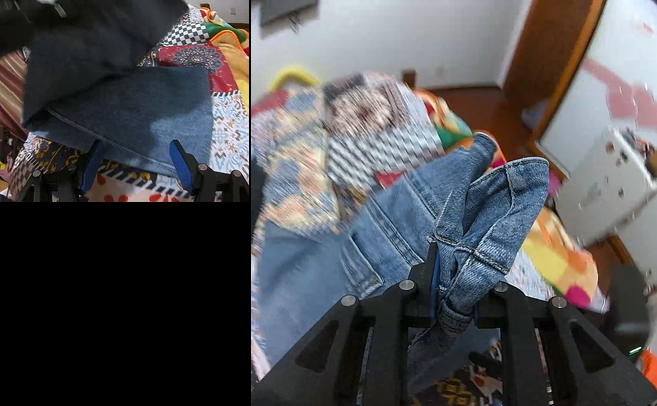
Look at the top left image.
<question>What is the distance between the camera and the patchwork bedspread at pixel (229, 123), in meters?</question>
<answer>approximately 0.125 m</answer>
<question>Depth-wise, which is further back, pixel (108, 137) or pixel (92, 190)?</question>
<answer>pixel (108, 137)</answer>
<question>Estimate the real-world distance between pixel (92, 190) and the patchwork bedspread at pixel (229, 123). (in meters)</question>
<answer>approximately 0.185 m</answer>
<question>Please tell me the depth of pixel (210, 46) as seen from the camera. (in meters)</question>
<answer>approximately 0.248 m</answer>
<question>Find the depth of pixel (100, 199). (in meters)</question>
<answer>approximately 0.087 m</answer>
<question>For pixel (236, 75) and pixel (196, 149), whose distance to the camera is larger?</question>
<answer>pixel (236, 75)</answer>
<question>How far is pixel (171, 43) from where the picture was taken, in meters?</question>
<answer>approximately 0.343 m</answer>
